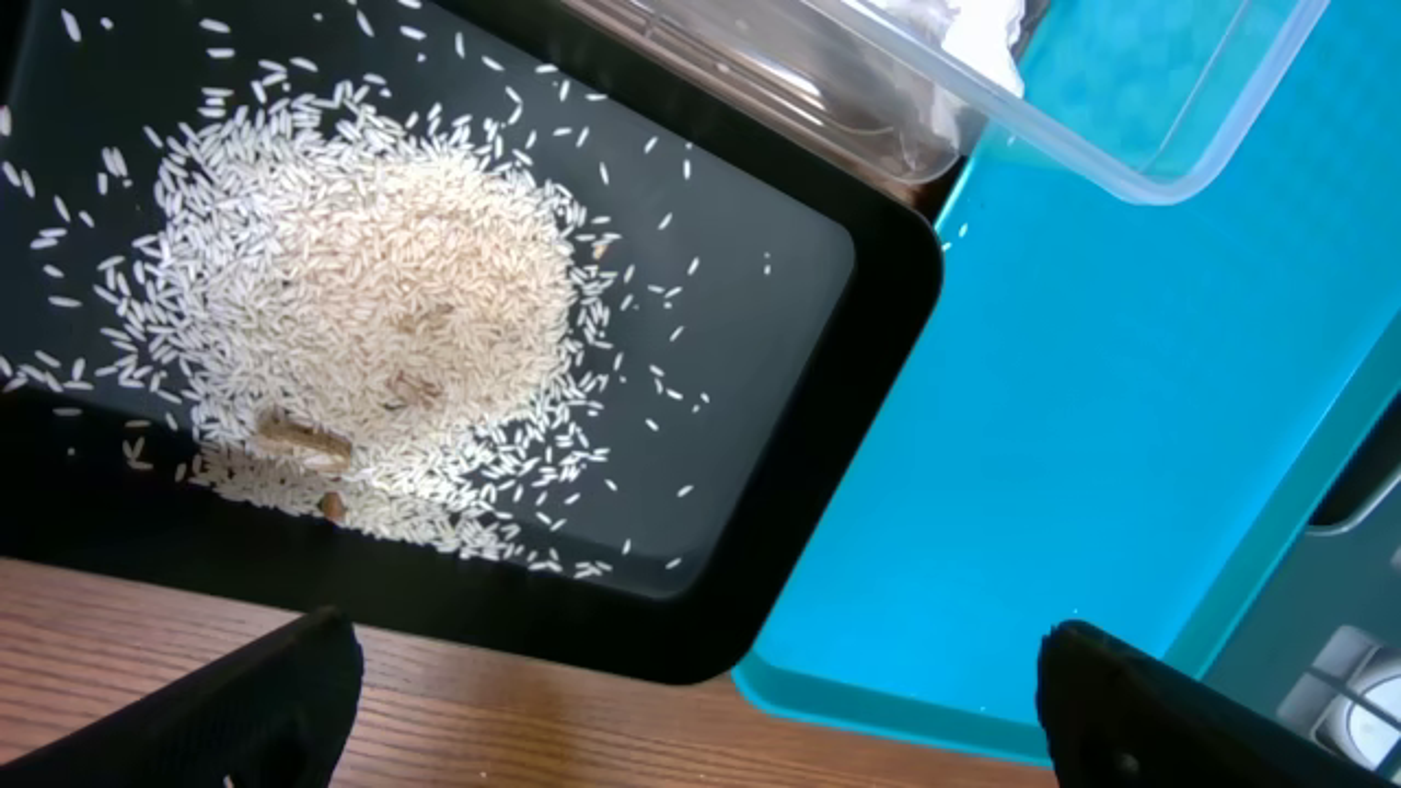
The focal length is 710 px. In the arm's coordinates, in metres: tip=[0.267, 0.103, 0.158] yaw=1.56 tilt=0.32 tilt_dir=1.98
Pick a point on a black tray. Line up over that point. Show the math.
Black tray: at (795, 342)
Going straight down, the gripper lands at: (561, 343)
Offset right in the image ~ 0.089 m
Offset up in the image ~ -0.006 m
Image right, in the arm's axes = (cos(yaw), sin(yaw)) = (cos(1.56), sin(1.56)) = (0.011, 1.000)
Image up, in the arm's axes = (-sin(yaw), cos(yaw)) = (-1.000, 0.011)
Move = offset right * image right + offset up * image up = 0.089 * (0.011, 1.000) + (-0.006) * (-1.000, 0.011) = (0.007, 0.089) m
Goal = tip + move = (0.267, 0.103) + (0.007, 0.089) = (0.274, 0.192) m
Distance to move = sqrt(0.007**2 + 0.089**2) = 0.089 m
Lined up before the move (within 0.02 m)? 0.089 >= 0.02, so no
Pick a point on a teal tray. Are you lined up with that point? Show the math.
Teal tray: at (1145, 390)
Going straight down, the gripper lands at: (561, 343)
Offset right in the image ~ 0.271 m
Offset up in the image ~ -0.041 m
Image right, in the arm's axes = (cos(yaw), sin(yaw)) = (cos(1.56), sin(1.56)) = (0.011, 1.000)
Image up, in the arm's axes = (-sin(yaw), cos(yaw)) = (-1.000, 0.011)
Move = offset right * image right + offset up * image up = 0.271 * (0.011, 1.000) + (-0.041) * (-1.000, 0.011) = (0.044, 0.271) m
Goal = tip + move = (0.267, 0.103) + (0.044, 0.271) = (0.311, 0.374) m
Distance to move = sqrt(0.044**2 + 0.271**2) = 0.275 m
Lined up (within 0.02 m)? 0.275 >= 0.02, so no
